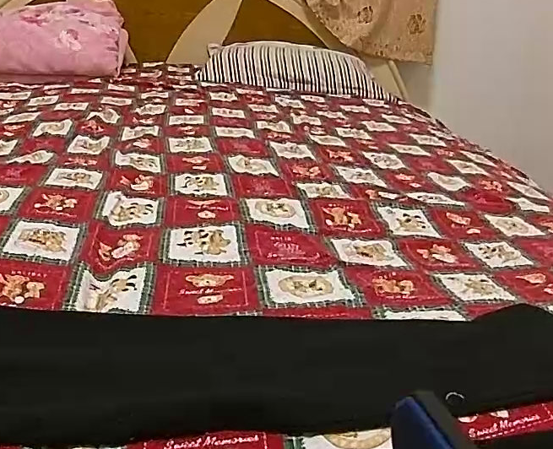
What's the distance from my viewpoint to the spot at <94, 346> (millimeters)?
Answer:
Approx. 357 mm.
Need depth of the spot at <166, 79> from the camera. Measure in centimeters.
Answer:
Approx. 150.9 cm.
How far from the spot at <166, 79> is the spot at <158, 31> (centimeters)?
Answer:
Approx. 36.9 cm.
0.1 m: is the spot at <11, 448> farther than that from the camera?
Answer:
Yes.
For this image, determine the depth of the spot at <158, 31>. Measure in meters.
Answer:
Approx. 1.755 m.
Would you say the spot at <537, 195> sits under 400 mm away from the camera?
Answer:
No.
